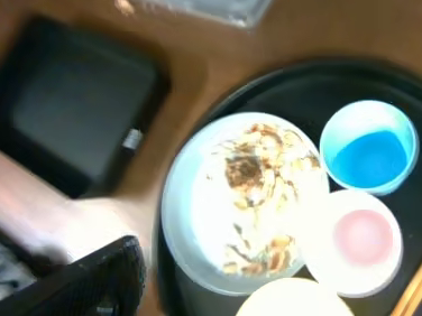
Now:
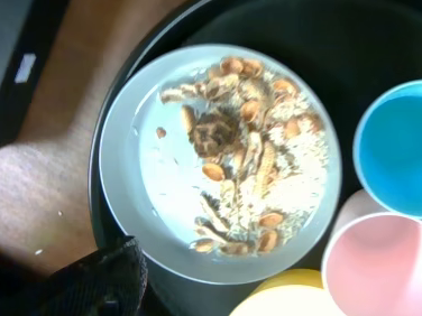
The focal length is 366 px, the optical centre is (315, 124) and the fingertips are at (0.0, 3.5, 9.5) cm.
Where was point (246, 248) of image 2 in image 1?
[261, 267]
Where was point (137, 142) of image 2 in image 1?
[191, 185]
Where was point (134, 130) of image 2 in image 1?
[190, 175]
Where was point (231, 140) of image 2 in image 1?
[253, 174]
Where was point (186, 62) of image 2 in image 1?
[228, 126]
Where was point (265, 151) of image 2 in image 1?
[276, 184]
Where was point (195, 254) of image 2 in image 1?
[222, 274]
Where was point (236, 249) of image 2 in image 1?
[253, 268]
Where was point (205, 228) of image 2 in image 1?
[232, 250]
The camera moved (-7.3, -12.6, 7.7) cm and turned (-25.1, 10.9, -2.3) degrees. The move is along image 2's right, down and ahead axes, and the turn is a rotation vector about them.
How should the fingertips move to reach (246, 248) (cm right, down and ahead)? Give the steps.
Same point in image 1: (261, 267)
Lens distortion: small
With the camera's turn undone = (261, 267) rotated by (25.1, -10.9, 2.3) degrees = (190, 98)
Disparity in y = 98 - 248 = -150 px
Pixels from centre = 98 - 124 = -26 px
Depth = (focal length × move down - pixels from centre × move ahead) / disparity = (366 × (-12.6) - (-26) × 7.7) / (-150) = (-4611.6 - (-200.2)) / (-150) = -4411.4 / (-150) = 29.4 cm
Right of the camera = (x - centre x) × depth / focal length = (246 - 315) × 29.4 / 366 = -5.5 cm
Down from the camera = (y - centre y) × depth / focal length = (248 - 124) × 29.4 / 366 = 10.0 cm
Offset = (right, down, depth) - fingertips = (-5.5, 10.0, 29.4) - (0.0, 3.5, 9.5) = (-5.5, 6.5, 19.9) cm
Between the fingers? no
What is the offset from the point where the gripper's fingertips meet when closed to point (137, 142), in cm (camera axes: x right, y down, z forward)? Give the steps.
Same point in image 1: (191, 185)
Lens distortion: small
With the camera's turn undone = (191, 185) rotated by (25.1, -10.9, 2.3) degrees = (102, 12)
Disparity in y = 12 - 142 = -130 px
Pixels from centre = 12 - 124 = -112 px
Depth = (focal length × move down - pixels from centre × move ahead) / disparity = (366 × (-12.6) - (-112) × 7.7) / (-130) = (-4611.6 - (-862.4)) / (-130) = -3749.2 / (-130) = 28.8 cm
Right of the camera = (x - centre x) × depth / focal length = (137 - 315) × 28.8 / 366 = -14.0 cm
Down from the camera = (y - centre y) × depth / focal length = (142 - 124) × 28.8 / 366 = 1.4 cm
Offset = (right, down, depth) - fingertips = (-14.0, 1.4, 28.8) - (0.0, 3.5, 9.5) = (-14.0, -2.1, 19.3) cm
Between the fingers? no
